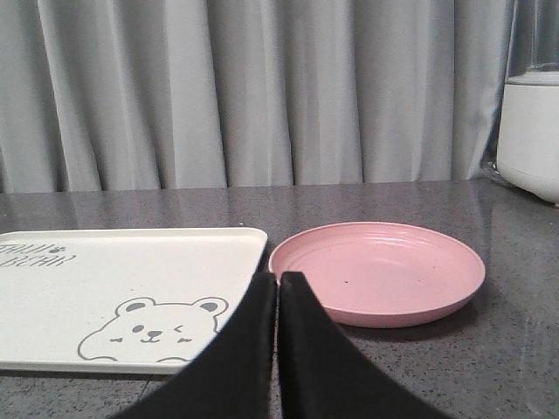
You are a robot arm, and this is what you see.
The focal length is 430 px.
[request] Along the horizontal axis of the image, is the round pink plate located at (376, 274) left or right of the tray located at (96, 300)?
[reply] Right.
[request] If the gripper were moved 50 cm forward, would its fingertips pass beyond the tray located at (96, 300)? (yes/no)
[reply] Yes.
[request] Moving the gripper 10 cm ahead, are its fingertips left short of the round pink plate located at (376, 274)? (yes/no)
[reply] Yes.
